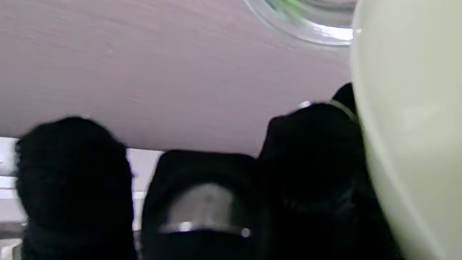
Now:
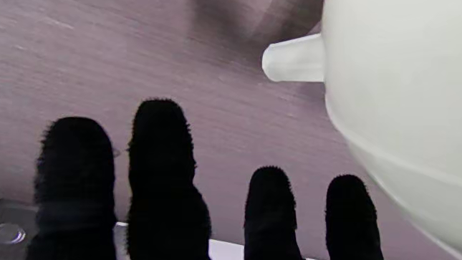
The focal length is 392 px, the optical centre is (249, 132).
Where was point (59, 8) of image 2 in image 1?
out of view
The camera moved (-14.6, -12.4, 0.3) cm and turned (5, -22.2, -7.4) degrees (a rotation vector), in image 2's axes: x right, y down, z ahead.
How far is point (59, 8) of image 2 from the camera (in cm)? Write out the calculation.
Match in image 1: out of view, so can't triangulate
Depth ≈ 15.5 cm
